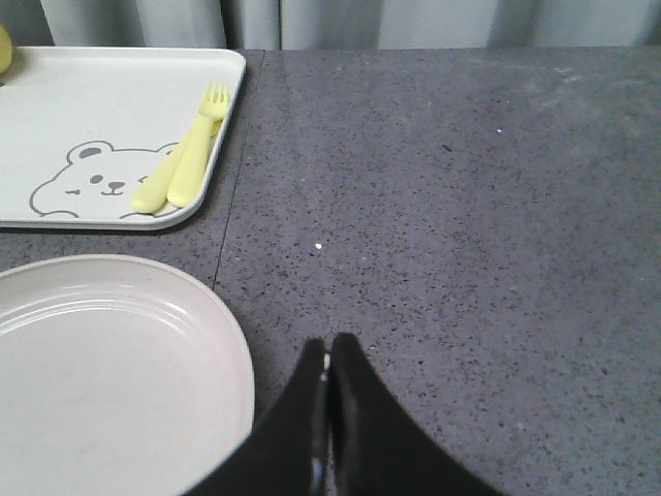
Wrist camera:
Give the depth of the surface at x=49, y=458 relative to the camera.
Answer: Around 24.0 centimetres.
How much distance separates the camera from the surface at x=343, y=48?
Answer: Around 58.8 centimetres.
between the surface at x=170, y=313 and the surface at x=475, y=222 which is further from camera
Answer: The surface at x=475, y=222.
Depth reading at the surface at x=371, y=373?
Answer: Around 9.4 centimetres.
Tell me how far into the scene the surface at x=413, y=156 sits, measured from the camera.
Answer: Around 42.0 centimetres.
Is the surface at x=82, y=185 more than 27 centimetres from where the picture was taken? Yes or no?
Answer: Yes.
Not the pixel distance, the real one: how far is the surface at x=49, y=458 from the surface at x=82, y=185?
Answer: Around 21.0 centimetres.
